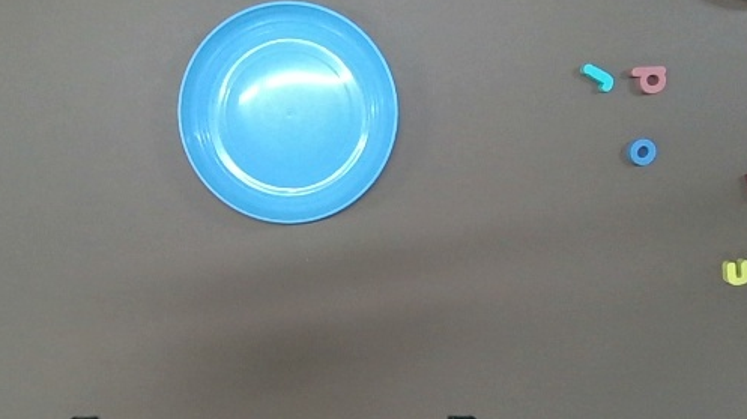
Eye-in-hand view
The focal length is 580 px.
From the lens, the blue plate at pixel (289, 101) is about 53.9 cm away.
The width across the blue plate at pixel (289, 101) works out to 19.7 cm.
